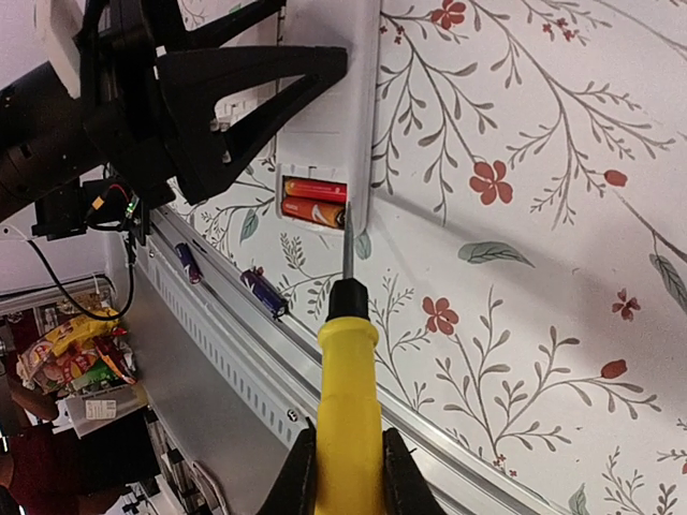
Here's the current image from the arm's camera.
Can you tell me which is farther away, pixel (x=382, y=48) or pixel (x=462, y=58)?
Pixel (x=382, y=48) is further.
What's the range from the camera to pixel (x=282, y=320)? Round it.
Depth: 24 cm.
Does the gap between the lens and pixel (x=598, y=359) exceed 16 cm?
Nope
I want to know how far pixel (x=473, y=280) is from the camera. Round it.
I'd estimate 14 cm.
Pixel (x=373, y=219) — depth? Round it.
Its depth is about 17 cm.
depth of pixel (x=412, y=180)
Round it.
Maybe 16 cm.
